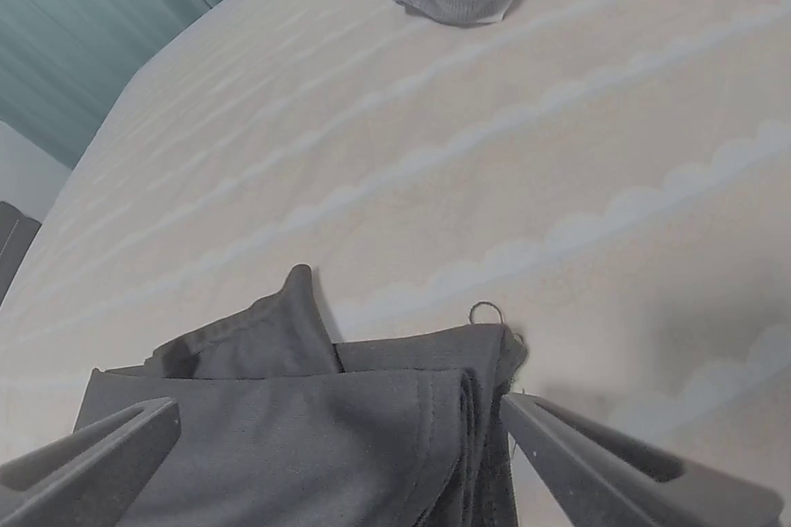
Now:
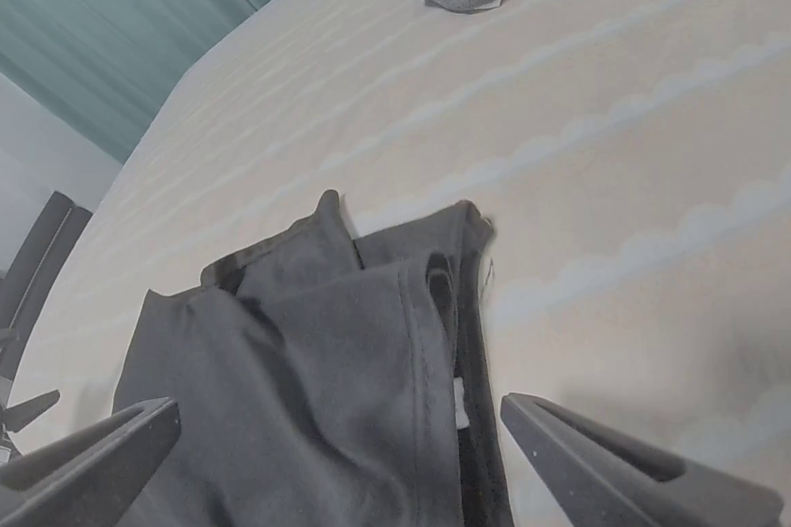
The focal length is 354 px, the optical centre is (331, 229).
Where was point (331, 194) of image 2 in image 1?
[302, 270]
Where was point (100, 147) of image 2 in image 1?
[50, 153]
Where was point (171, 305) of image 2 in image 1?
[117, 383]
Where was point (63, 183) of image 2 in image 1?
[11, 192]
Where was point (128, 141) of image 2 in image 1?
[78, 148]
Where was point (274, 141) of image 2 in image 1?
[227, 177]
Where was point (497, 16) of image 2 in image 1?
[501, 34]
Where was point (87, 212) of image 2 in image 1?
[34, 227]
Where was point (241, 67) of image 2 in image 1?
[192, 74]
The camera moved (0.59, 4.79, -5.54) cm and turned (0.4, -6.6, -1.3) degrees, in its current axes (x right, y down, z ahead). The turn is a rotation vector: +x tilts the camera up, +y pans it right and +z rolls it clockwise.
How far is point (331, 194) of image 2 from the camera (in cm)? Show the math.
In image 1: (302, 270)
Lens distortion: small
Without the rotation = (302, 270) rotated by (-0.4, 6.6, 1.3) degrees = (342, 272)
Parallax in y = 272 - 194 = 78 px
Pixels from centre = 272 - 229 = 43 px
Depth = (focal length * move down - pixels from centre * move ahead) / parallax = (354 * 4.79 - 43 * (-5.54)) / 78 = (1695.66 - (-238.22)) / 78 = 1933.88 / 78 = 24.8 cm
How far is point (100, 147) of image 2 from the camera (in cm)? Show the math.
In image 1: (50, 153)
Lens distortion: too large to triangulate
Estimated depth ~ 226.2 cm
